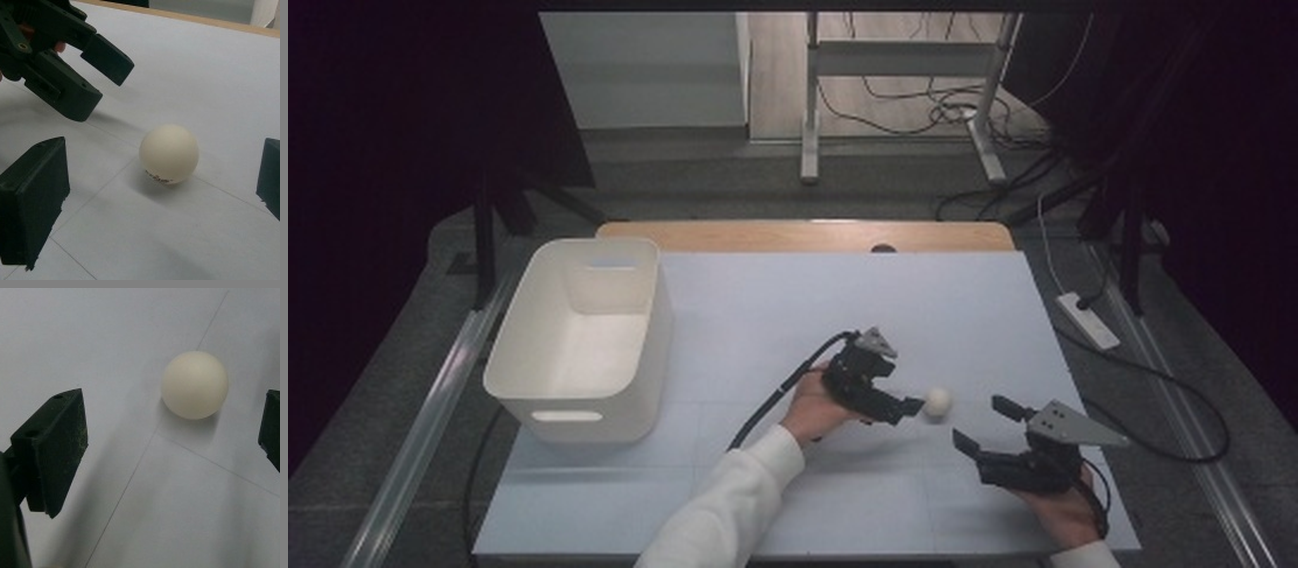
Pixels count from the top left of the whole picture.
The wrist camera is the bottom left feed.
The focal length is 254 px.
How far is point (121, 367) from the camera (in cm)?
17.3
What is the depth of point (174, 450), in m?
0.151
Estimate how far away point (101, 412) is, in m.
0.152
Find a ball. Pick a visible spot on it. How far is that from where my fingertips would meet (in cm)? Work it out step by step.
Where the fingertips would meet: pixel (168, 416), depth ≈ 10.8 cm
Ball: pixel (195, 385), depth ≈ 13.5 cm
Ahead = object depth - fingertip depth = 13.5 - 10.8 = 2.7 cm
Right of the fingertips ≈ 1.6 cm
Down from the fingertips ≈ -1.8 cm
Total distance = √(ahead² + right² + down²) = √(2.7² + 1.6² + (-1.8)²) = 3.6 cm
